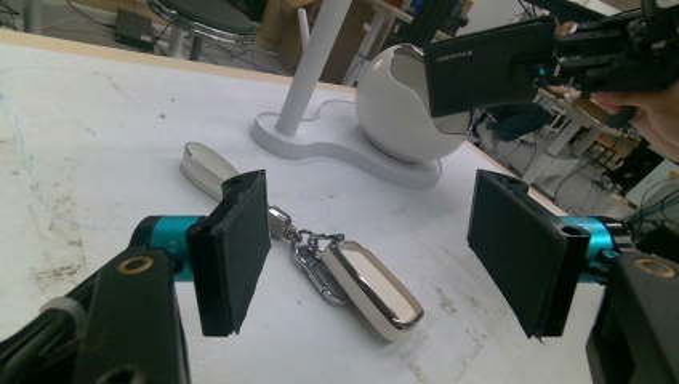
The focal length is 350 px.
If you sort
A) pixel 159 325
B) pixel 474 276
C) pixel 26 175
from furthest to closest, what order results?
1. pixel 474 276
2. pixel 26 175
3. pixel 159 325

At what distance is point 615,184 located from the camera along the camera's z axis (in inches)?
127.61

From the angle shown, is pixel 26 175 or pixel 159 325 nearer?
pixel 159 325

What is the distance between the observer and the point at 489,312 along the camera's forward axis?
261 millimetres

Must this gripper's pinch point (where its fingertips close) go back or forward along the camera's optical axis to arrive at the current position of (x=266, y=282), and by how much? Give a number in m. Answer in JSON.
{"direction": "forward", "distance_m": 0.079}

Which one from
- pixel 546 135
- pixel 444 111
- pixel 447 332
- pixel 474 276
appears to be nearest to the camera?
pixel 447 332

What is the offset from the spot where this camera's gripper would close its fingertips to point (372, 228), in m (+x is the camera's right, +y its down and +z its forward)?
(0.017, 0.022, 0.168)

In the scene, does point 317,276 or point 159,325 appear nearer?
point 159,325

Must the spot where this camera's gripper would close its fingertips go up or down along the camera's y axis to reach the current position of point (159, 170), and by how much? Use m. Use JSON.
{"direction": "up", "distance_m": 0.022}

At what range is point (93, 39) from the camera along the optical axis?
1.675 meters

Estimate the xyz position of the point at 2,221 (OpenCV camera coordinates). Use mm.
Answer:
(-151, 13, 155)

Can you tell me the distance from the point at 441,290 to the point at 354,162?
155 mm

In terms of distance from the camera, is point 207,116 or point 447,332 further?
point 207,116

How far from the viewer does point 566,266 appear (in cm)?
7.0

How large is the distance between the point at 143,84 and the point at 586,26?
1.345ft

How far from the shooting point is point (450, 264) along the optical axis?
11.44 inches

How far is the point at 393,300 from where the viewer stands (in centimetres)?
19.9

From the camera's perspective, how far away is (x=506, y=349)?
23.7 cm

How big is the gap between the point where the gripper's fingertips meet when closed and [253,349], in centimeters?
9.4

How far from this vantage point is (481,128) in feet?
10.018

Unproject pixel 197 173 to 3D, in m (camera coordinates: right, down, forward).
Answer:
(-0.091, -0.012, 0.222)

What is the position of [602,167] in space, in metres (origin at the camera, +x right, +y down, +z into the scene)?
(2.508, -0.238, 3.285)

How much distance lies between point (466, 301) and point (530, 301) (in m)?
0.197

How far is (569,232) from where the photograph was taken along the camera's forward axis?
0.242 feet

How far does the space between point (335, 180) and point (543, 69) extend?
0.222 m

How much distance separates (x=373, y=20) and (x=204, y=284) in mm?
2364

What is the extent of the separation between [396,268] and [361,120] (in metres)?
0.182
